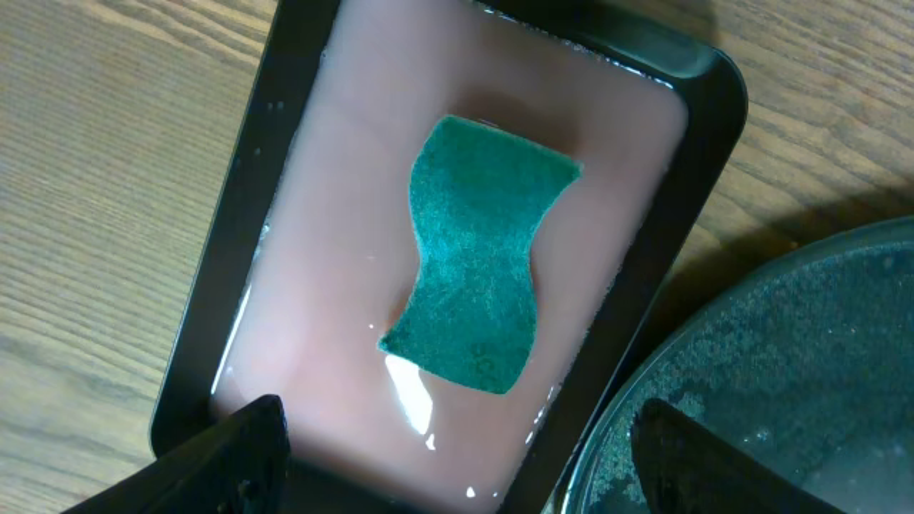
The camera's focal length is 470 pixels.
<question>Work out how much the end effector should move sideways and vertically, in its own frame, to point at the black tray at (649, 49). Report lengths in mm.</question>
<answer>Right: 80 mm, then up: 66 mm.</answer>
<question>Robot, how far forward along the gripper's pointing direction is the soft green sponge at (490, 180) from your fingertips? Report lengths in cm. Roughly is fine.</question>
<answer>Roughly 12 cm.</answer>
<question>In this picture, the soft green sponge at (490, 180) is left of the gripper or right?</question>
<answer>Right.</answer>
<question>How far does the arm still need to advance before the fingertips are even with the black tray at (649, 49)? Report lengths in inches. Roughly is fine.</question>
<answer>Roughly 6 in.</answer>
